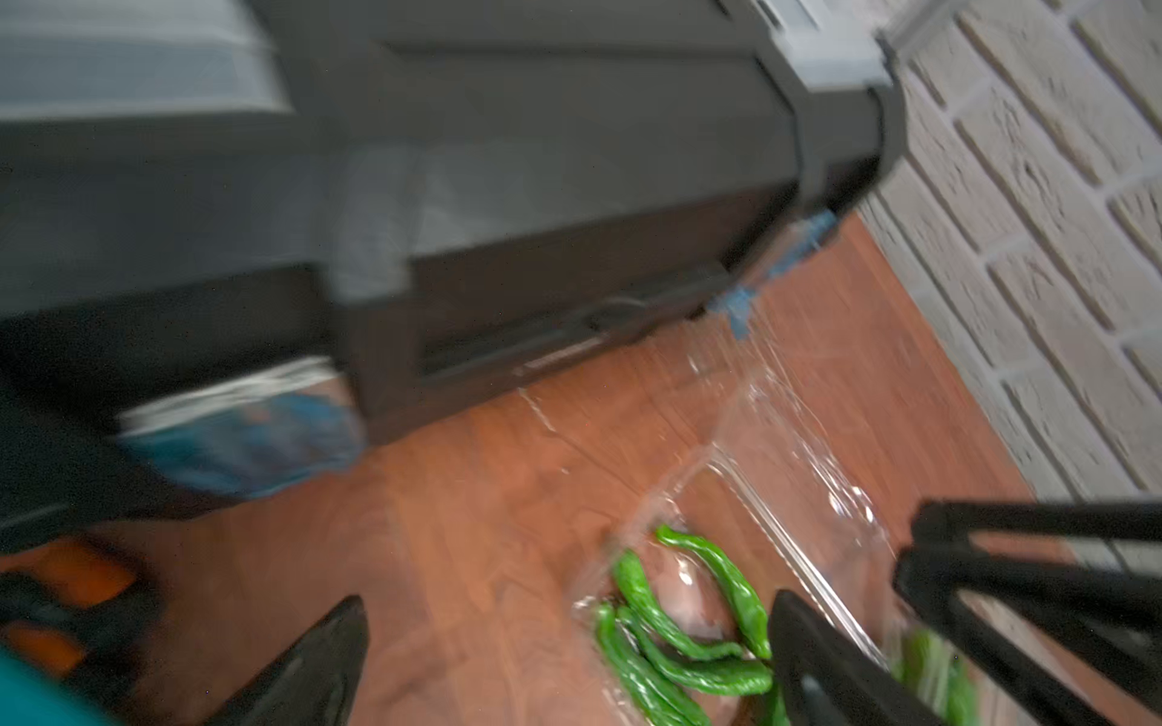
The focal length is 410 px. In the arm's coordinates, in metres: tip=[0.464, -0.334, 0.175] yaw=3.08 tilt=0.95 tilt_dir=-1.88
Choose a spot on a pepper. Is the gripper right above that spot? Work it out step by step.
Pepper: pixel (631, 578)
Where the gripper would land: (483, 586)
Gap right in the picture ~ 0.090 m
Gap up in the picture ~ 0.004 m
Picture right, in the arm's axes = (cos(yaw), sin(yaw)) = (cos(3.08), sin(3.08)) = (-0.998, 0.062)
Picture up, in the arm's axes = (-sin(yaw), cos(yaw)) = (-0.062, -0.998)
Move = gap right * picture right + gap up * picture up = 0.090 * (-0.998, 0.062) + 0.004 * (-0.062, -0.998) = (-0.090, 0.002) m
Goal = tip + move = (0.464, -0.334) + (-0.090, 0.002) = (0.374, -0.332) m
Distance to move = sqrt((-0.090)**2 + 0.002**2) = 0.090 m
Lined up (within 0.02 m)? 0.090 >= 0.02, so no
